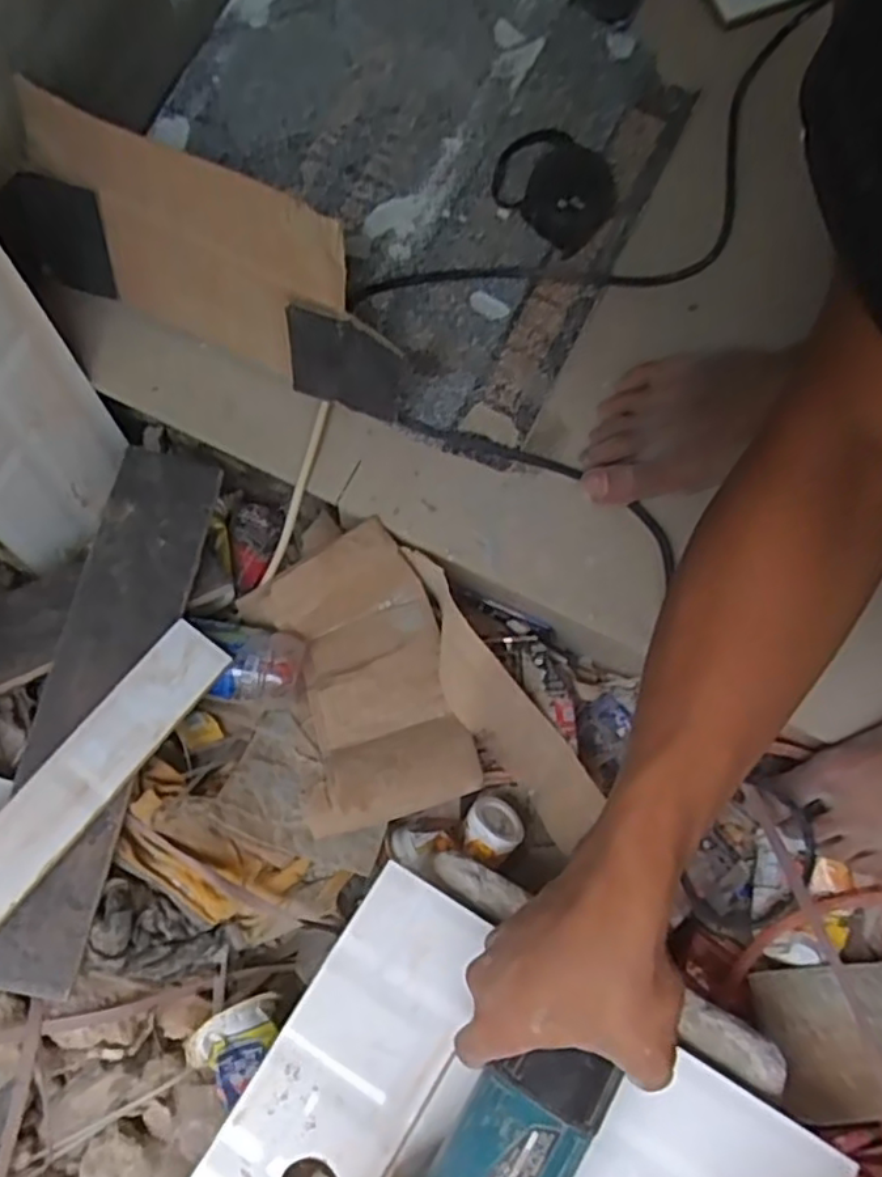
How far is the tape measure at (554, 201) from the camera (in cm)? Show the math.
Edge pixels: (506, 147), (605, 223)
Real size ≈ 10.1 cm
Size in pixels = √((605 - 506)² + (223 - 147)²) = 125 px
Focal length ≈ 780 px
Distance from the camera = focal length · real size / size in pixels = 780 · 10.1 / 125 = 63.0 cm
